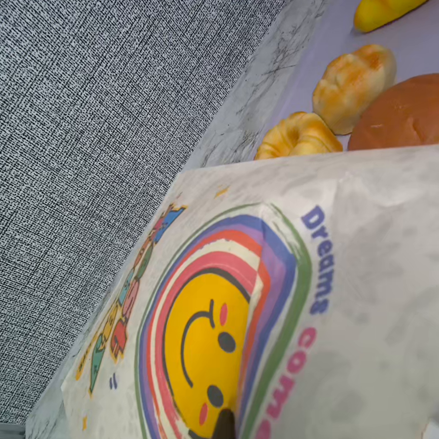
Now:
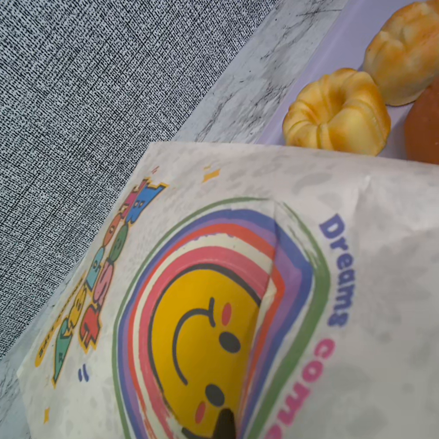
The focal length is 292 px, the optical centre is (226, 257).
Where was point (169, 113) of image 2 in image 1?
[165, 170]
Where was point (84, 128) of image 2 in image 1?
[91, 193]
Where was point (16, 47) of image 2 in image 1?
[32, 138]
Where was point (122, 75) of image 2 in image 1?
[121, 145]
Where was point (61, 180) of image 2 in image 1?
[75, 241]
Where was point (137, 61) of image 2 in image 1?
[132, 132]
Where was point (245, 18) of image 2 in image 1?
[220, 82]
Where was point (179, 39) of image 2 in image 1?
[166, 109]
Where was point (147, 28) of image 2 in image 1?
[138, 104]
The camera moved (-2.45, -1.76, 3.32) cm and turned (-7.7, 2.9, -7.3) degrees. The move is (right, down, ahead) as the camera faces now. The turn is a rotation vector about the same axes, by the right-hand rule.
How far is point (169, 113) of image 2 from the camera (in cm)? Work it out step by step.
In image 1: (165, 170)
Lens distortion: small, but non-square pixels can throw off triangulation
Depth ≈ 50.4 cm
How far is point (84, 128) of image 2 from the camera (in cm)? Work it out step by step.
In image 1: (91, 193)
Lens distortion: small, but non-square pixels can throw off triangulation
Depth ≈ 45.7 cm
